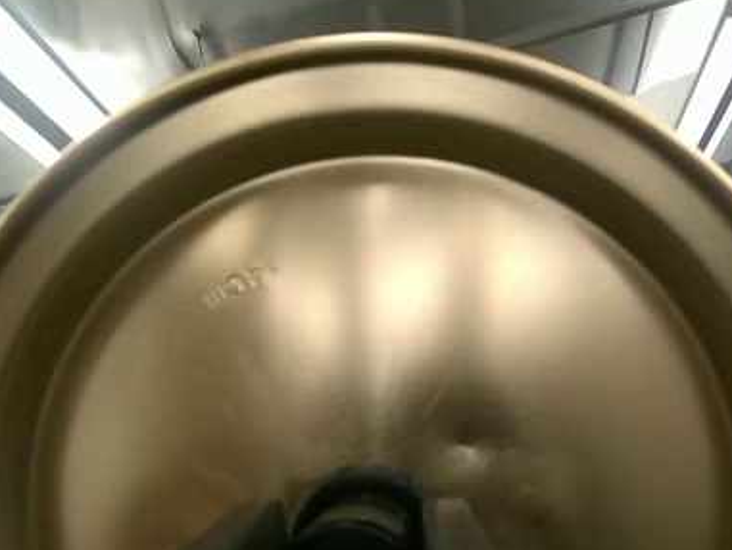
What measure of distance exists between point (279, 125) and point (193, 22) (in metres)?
2.208

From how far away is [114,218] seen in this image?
6.29 inches

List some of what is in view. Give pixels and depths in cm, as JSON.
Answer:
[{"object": "lifted lid", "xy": [385, 268], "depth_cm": 15.7}]

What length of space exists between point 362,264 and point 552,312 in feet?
0.133

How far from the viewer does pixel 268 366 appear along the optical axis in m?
0.158

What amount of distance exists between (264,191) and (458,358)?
0.054 meters

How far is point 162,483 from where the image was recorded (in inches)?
6.28

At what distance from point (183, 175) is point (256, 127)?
0.018 m

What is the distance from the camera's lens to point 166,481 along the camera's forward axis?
0.159 meters

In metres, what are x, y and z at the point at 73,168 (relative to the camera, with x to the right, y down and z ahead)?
(-0.059, -0.021, 0.159)

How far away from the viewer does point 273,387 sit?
0.517 ft

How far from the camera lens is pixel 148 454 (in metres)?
0.161

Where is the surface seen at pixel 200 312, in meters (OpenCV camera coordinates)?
(-0.035, 0.008, 0.162)

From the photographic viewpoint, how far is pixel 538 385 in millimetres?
151

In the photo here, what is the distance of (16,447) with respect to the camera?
0.159m
